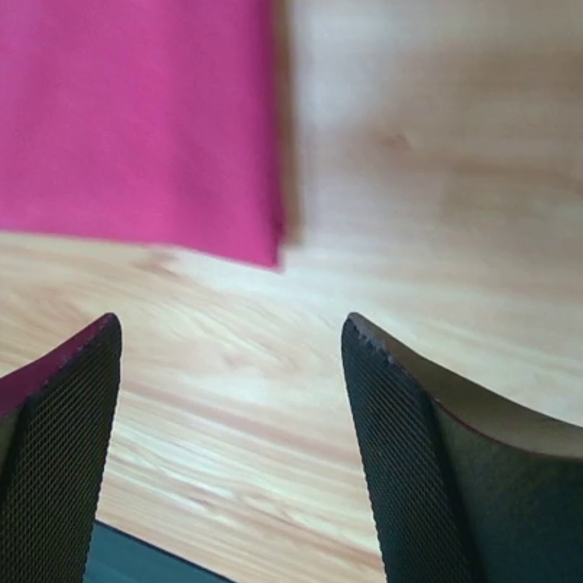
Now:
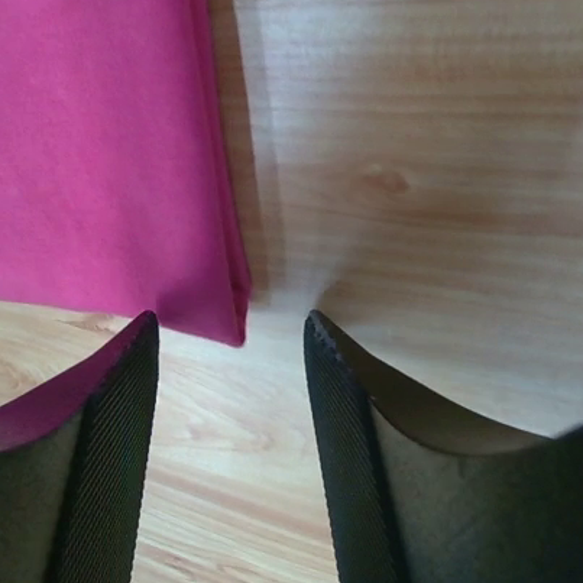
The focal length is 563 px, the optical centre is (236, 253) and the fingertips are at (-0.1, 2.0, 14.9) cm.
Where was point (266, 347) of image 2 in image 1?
[295, 280]
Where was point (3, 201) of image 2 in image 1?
[101, 153]
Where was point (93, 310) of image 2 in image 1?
[164, 243]
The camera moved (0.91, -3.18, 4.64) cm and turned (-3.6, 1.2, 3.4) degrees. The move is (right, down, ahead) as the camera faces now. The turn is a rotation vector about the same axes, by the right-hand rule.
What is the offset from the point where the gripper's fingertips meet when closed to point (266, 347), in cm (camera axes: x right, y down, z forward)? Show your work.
Same point in image 1: (295, 280)
Lens distortion: small
Without the rotation = (295, 280) rotated by (3.6, -1.2, -3.4) degrees = (284, 241)
Disparity in y = 241 - 347 = -106 px
Pixels from centre = 241 - 253 = -12 px
Depth = (focal length * move down - pixels from centre * move ahead) / disparity = (563 * (-3.18) - (-12) * 4.64) / (-106) = (-1790.34 - (-55.68)) / (-106) = -1734.66 / (-106) = 16.4 cm
Right of the camera = (x - centre x) * depth / focal length = (266 - 236) * 16.4 / 563 = 0.9 cm
Down from the camera = (y - centre y) * depth / focal length = (347 - 253) * 16.4 / 563 = 2.7 cm
From the fingertips = (right, down, depth) - fingertips = (0.9, 2.7, 16.4) - (-0.1, 2.0, 14.9) = (1.0, 0.7, 1.5) cm
Between the fingers? maybe
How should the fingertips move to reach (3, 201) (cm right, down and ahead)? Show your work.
Same point in image 1: (101, 153)
Lens distortion: small
Without the rotation = (101, 153) rotated by (3.6, -1.2, -3.4) degrees = (80, 124)
Disparity in x = 80 - 3 = 77 px
Pixels from centre = 80 - 236 = -156 px
Depth = (focal length * move right - pixels from centre * move ahead) / disparity = (563 * 0.91 - (-156) * 4.64) / 77 = (512.33 - (-723.84)) / 77 = 1236.17 / 77 = 16.1 cm
Right of the camera = (x - centre x) * depth / focal length = (3 - 236) * 16.1 / 563 = -6.7 cm
Down from the camera = (y - centre y) * depth / focal length = (201 - 253) * 16.1 / 563 = -1.5 cm
From the fingertips = (right, down, depth) - fingertips = (-6.7, -1.5, 16.1) - (-0.1, 2.0, 14.9) = (-6.6, -3.5, 1.2) cm
Between the fingers? no
